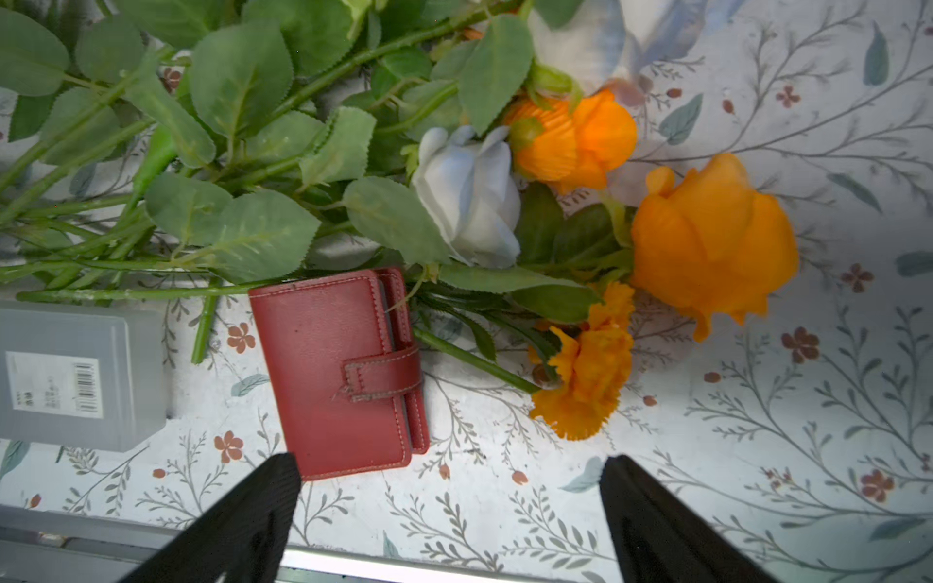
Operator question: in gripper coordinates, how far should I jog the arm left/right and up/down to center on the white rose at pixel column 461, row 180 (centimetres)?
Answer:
Right by 0.3 centimetres, up by 6.3 centimetres
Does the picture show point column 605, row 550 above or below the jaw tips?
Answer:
Below
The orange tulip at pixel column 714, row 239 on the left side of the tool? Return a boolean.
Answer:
False
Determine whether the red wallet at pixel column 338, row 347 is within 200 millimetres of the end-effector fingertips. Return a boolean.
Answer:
True
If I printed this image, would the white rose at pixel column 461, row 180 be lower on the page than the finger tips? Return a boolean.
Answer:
False
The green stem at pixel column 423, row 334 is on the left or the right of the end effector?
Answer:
Left
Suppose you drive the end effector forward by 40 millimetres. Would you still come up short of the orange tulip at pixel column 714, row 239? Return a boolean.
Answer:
True
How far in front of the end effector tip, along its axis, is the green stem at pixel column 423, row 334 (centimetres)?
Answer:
9.0 centimetres
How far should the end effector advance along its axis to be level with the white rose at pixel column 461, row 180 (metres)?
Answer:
0.076 metres
